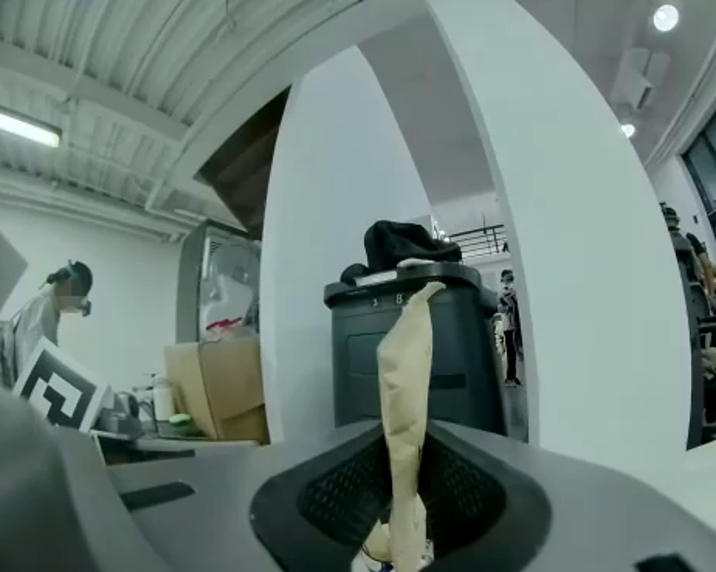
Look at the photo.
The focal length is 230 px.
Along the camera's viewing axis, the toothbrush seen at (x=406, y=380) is 3 in out.
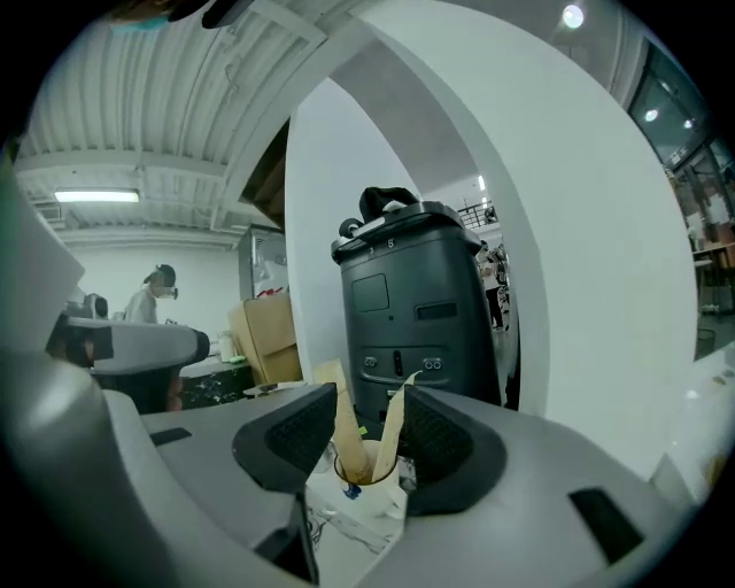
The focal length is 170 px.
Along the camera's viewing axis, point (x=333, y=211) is 39 in out.
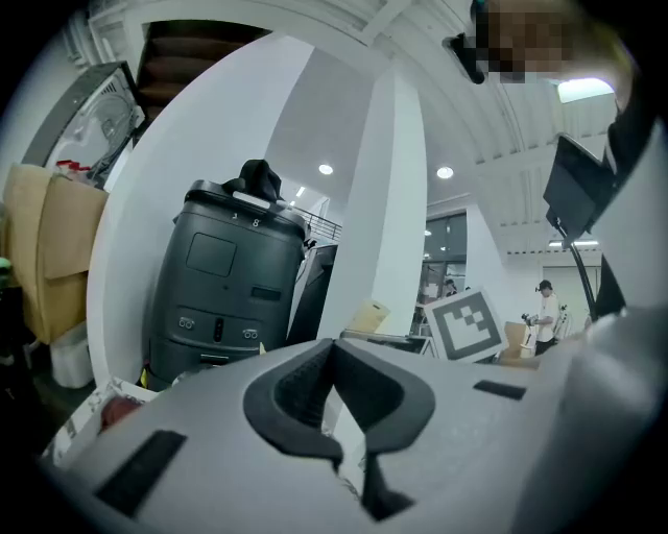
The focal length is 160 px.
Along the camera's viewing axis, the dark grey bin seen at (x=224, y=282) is 19 in out.
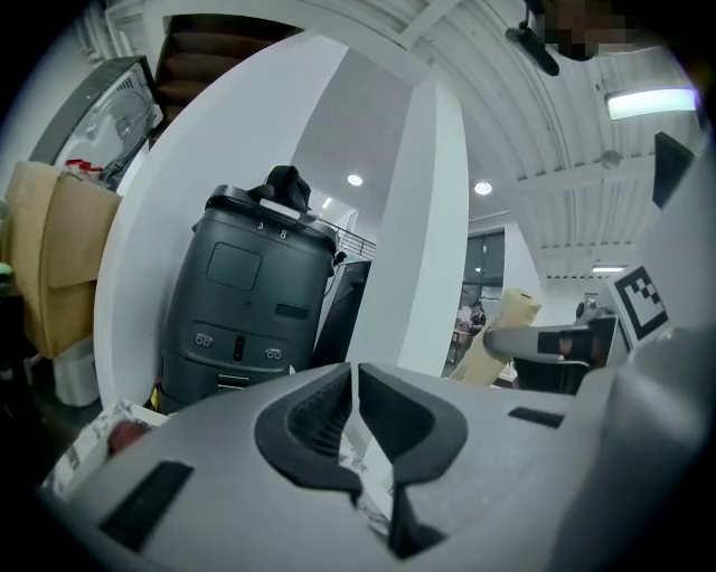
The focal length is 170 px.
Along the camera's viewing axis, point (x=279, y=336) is 21 in out.
